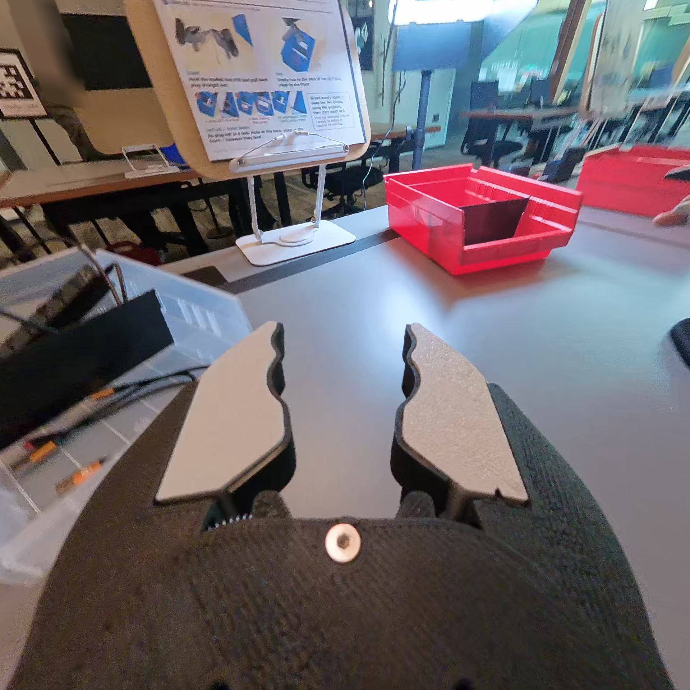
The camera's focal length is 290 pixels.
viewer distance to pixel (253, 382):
9 centimeters.
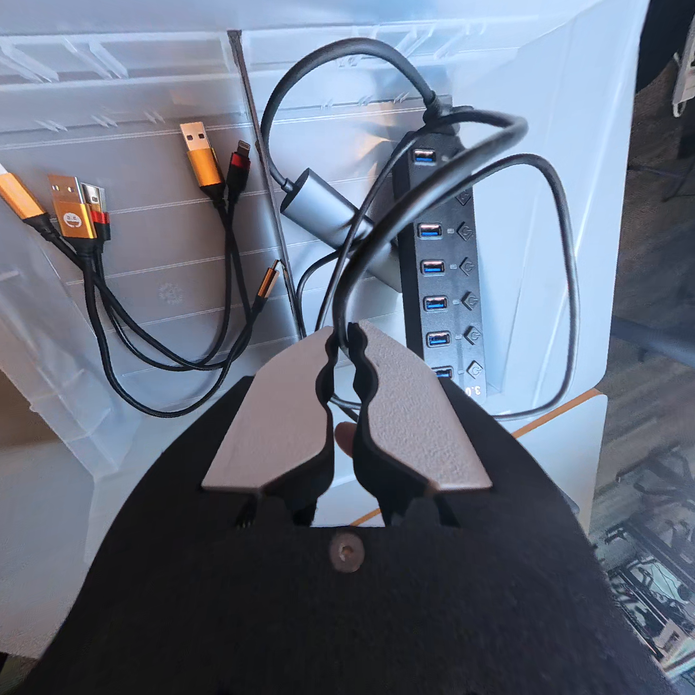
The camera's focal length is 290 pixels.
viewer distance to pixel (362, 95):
17 centimeters.
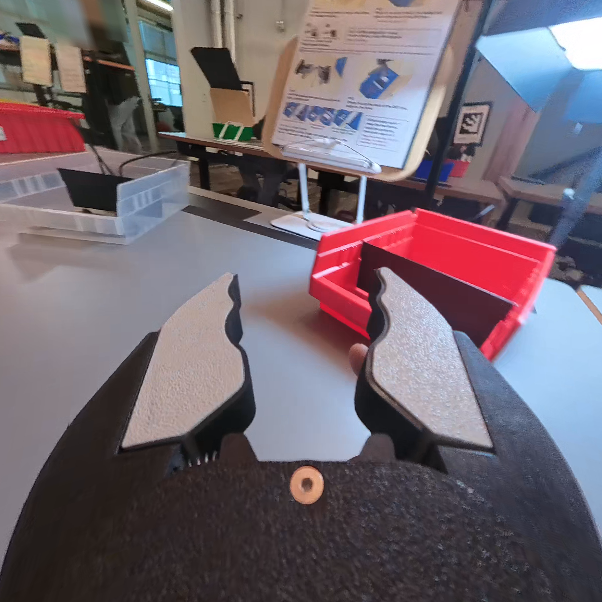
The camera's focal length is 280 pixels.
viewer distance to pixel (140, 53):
451 centimeters.
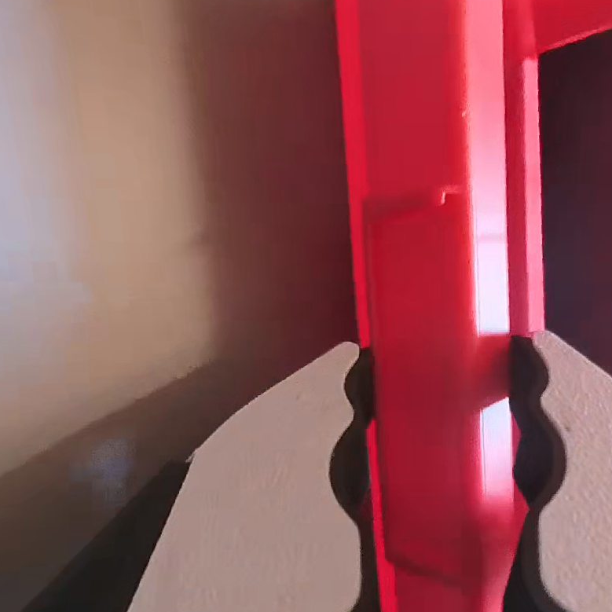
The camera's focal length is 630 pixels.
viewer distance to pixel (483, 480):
12 centimeters.
